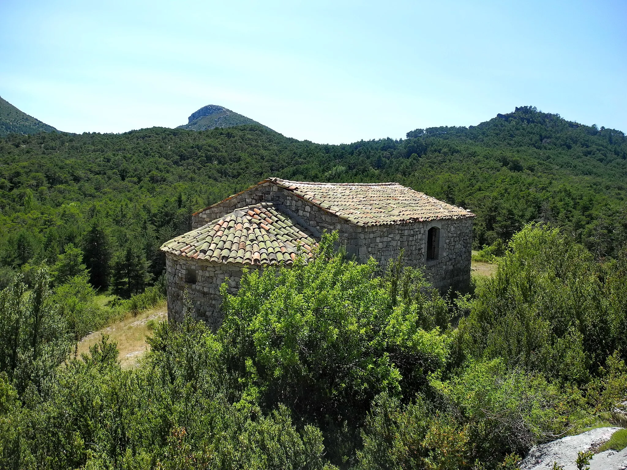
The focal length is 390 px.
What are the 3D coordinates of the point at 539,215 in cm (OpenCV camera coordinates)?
(1751, -148, 3033)

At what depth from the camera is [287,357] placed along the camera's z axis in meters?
4.98

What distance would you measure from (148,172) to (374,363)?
5331cm

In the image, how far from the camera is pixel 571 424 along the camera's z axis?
459 centimetres

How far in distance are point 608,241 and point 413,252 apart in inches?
933

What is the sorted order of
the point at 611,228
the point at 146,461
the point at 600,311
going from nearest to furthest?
the point at 146,461 < the point at 600,311 < the point at 611,228

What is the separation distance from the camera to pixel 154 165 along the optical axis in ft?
179

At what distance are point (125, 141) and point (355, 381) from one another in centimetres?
7050

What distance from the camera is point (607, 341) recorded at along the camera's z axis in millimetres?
6266

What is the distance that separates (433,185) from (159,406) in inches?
1321

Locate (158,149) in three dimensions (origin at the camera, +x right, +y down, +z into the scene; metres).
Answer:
(-24.02, -13.33, 60.69)

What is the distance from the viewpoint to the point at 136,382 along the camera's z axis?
4.67 meters

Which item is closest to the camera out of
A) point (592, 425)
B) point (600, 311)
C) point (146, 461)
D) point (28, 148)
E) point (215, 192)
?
point (146, 461)

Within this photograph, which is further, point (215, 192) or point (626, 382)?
point (215, 192)

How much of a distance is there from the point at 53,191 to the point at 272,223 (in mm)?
45795

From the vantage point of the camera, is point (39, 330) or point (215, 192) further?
point (215, 192)

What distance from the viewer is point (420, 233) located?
11555mm

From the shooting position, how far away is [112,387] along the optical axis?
4312 millimetres

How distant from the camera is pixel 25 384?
5.21m

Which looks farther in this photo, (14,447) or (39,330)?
(39,330)

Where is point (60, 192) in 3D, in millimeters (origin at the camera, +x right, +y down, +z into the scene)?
(-29087, -4845, 45000)

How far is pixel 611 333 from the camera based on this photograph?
620cm

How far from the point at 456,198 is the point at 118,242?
2993 centimetres
